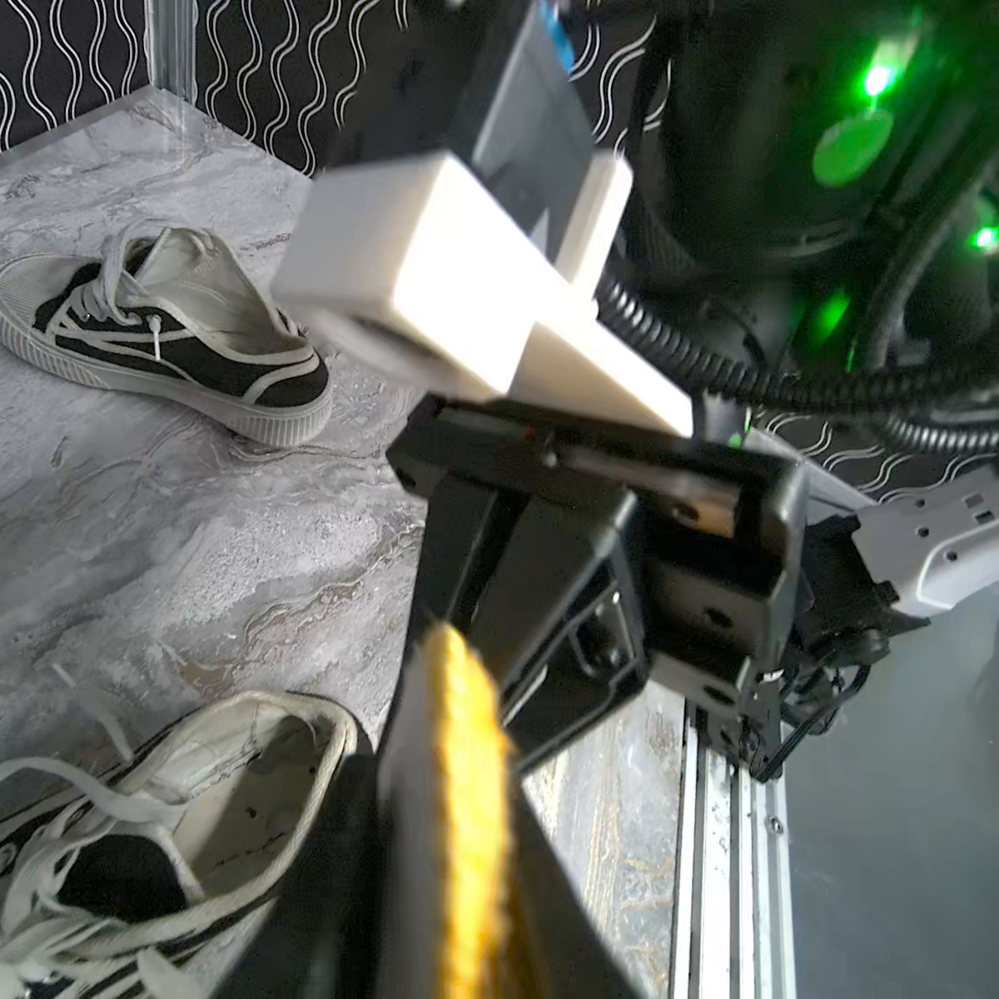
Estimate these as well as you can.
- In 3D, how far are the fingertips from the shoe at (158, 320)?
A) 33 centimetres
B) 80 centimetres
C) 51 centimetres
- A) 33 centimetres
